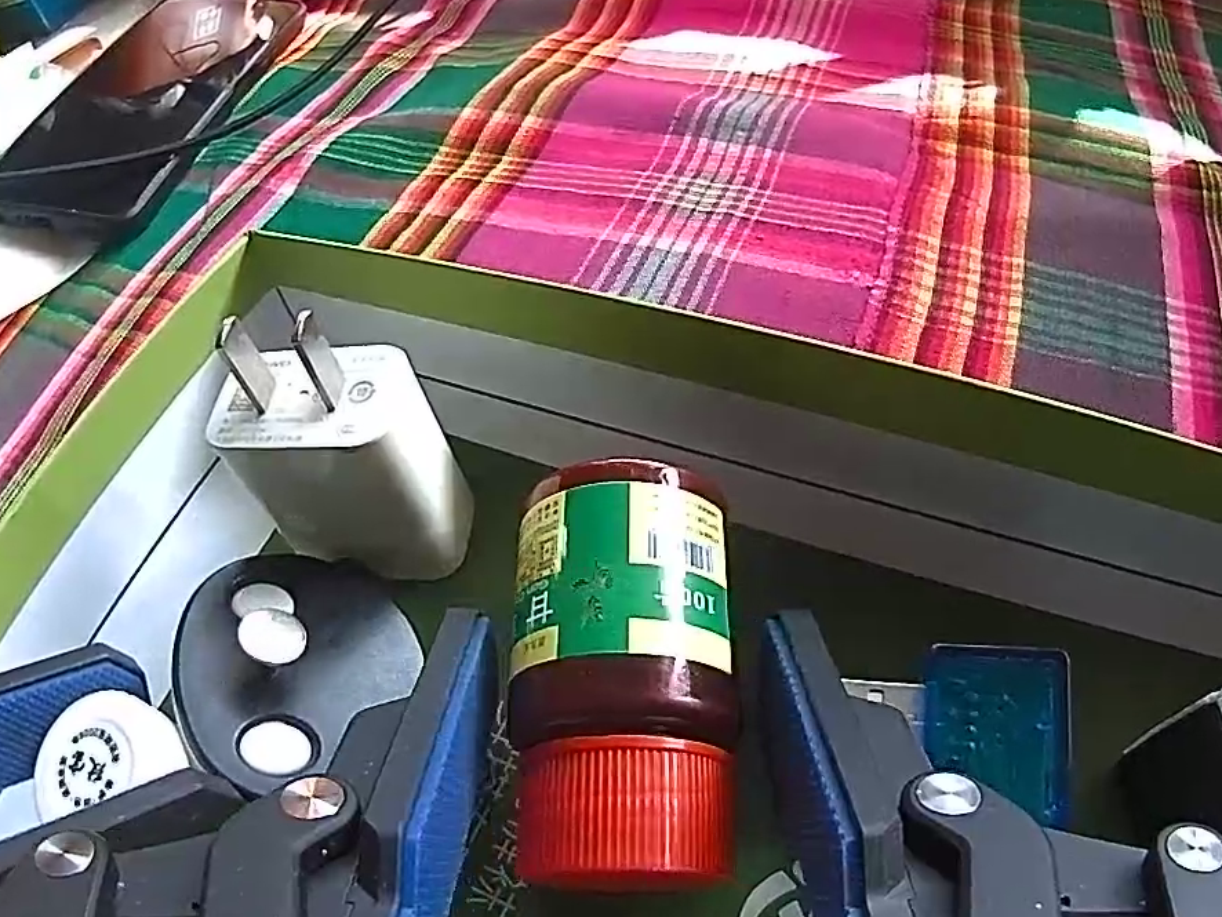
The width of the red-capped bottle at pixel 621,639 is 3 cm.
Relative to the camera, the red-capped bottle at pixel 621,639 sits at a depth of 10 cm.
